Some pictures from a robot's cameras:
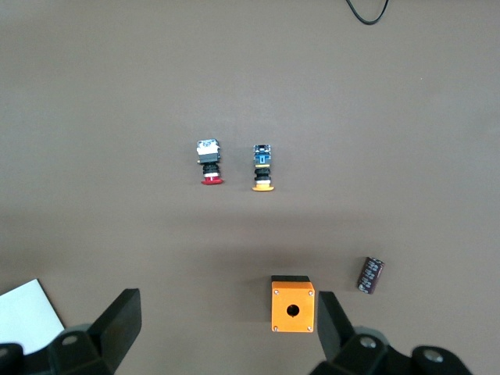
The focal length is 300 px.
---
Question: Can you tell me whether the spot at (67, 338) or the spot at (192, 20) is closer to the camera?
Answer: the spot at (67, 338)

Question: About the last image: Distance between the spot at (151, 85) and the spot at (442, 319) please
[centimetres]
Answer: approximately 70.3 cm

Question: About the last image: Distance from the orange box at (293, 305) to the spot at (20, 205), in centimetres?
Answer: approximately 54.8 cm

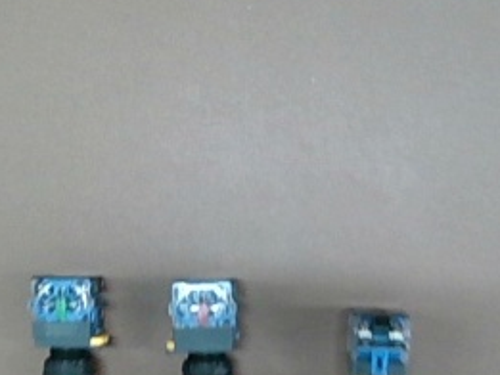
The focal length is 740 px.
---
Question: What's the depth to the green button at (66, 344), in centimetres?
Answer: approximately 40.1 cm

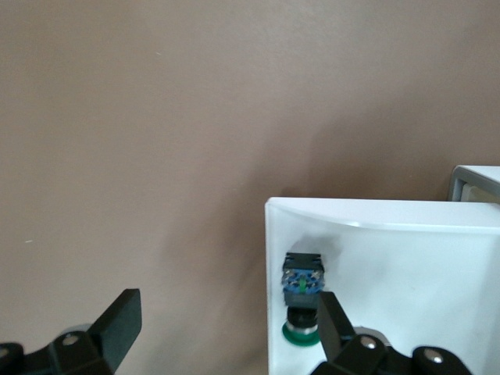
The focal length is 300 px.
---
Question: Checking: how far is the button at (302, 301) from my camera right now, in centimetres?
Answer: approximately 26.1 cm

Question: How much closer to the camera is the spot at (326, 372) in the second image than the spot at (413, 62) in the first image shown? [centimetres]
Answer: 11.9 cm

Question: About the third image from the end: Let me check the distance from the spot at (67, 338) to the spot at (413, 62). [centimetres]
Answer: approximately 62.2 cm

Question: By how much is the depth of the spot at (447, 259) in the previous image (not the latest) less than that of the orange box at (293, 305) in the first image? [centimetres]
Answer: 11.1 cm

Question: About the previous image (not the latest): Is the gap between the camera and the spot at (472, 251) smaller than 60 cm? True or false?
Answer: true

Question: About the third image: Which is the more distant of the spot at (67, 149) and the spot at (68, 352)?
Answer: the spot at (67, 149)

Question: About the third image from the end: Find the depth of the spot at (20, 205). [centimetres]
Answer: approximately 57.8 cm

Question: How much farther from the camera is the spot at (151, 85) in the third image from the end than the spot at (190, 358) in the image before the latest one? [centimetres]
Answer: 14.9 cm

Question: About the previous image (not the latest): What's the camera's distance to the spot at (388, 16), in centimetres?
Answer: approximately 41.9 cm

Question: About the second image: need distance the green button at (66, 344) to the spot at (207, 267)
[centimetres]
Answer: approximately 9.1 cm

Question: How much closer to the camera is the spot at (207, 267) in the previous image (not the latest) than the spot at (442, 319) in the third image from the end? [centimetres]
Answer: 15.1 cm

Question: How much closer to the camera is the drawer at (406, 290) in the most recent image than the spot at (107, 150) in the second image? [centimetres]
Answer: 16.7 cm

